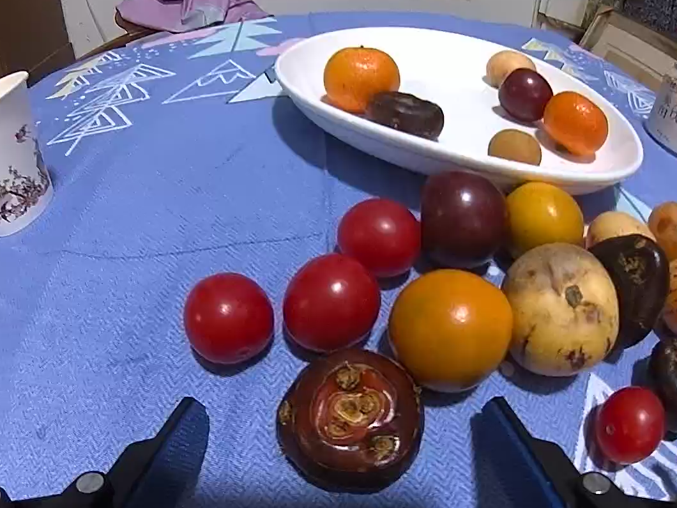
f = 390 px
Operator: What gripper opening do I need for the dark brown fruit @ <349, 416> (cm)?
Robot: Around 4.0 cm
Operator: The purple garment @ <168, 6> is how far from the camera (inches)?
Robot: Around 28.7 in
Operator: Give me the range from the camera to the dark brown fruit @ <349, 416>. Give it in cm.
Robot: Around 10.1 cm
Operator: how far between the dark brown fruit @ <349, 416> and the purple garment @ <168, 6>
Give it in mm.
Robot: Around 1099 mm
